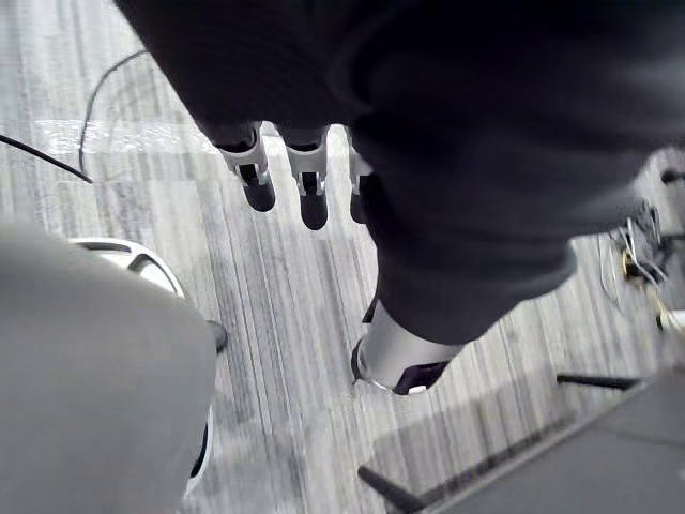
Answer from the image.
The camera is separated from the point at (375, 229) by 4 inches.
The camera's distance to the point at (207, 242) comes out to 23 inches.
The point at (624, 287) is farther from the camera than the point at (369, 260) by 16 inches.
